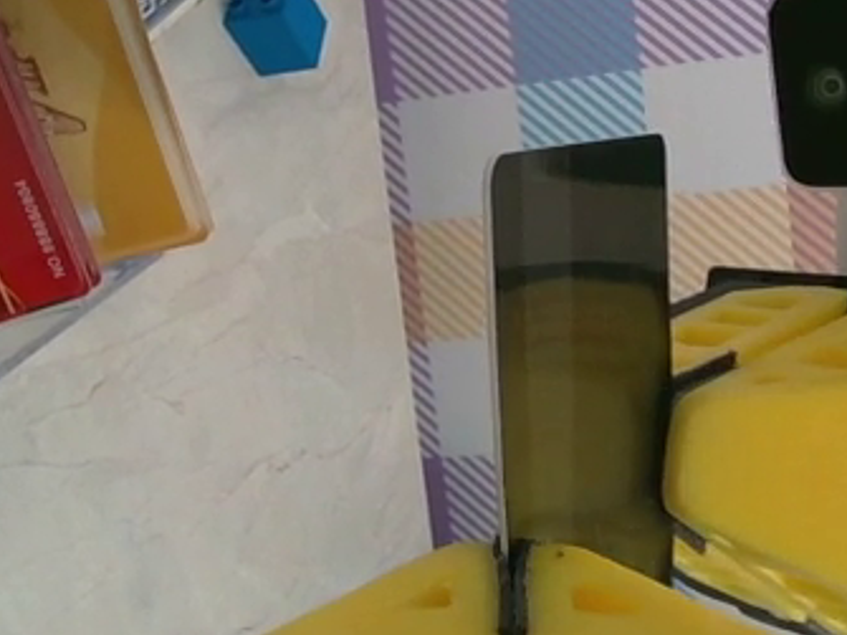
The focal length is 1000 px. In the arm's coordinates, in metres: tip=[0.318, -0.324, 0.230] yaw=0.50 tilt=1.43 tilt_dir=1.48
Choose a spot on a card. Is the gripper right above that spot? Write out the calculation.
Card: pixel (582, 327)
Spot straight below the gripper: left of the picture
Gap right in the picture ~ 0.007 m
Gap up in the picture ~ 0.030 m
Picture right, in the arm's axes = (cos(yaw), sin(yaw)) = (cos(0.50), sin(0.50)) = (0.878, 0.479)
Picture up, in the arm's axes = (-sin(yaw), cos(yaw)) = (-0.479, 0.878)
Move = gap right * picture right + gap up * picture up = 0.007 * (0.878, 0.479) + 0.030 * (-0.479, 0.878) = (-0.008, 0.030) m
Target = tip + move = (0.318, -0.324) + (-0.008, 0.030) = (0.310, -0.294) m
Length of the move = sqrt((-0.008)**2 + 0.030**2) = 0.031 m
Lined up (within 0.02 m)? 0.031 >= 0.02, so no
